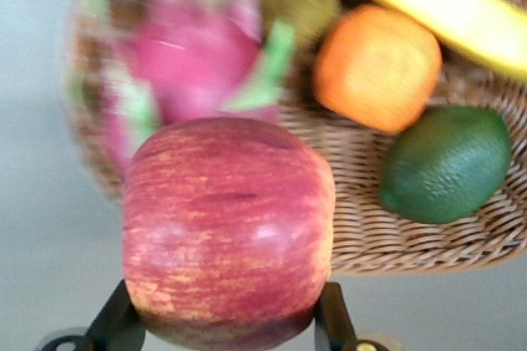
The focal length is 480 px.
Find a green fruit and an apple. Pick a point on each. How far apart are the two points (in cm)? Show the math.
Green fruit: at (447, 163), depth ~ 27.9 cm
Apple: at (228, 197), depth ~ 12.7 cm
Gap across the image ~ 11.7 cm
Depth gap = 27.9 - 12.7 = 15.2 cm
Straight-line distance = sqrt(gap across the image**2 + depth gap**2) = sqrt(11.7**2 + 15.2**2) = 19.2 cm
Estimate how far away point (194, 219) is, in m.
0.126
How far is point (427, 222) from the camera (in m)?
0.292
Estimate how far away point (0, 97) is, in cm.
37.0
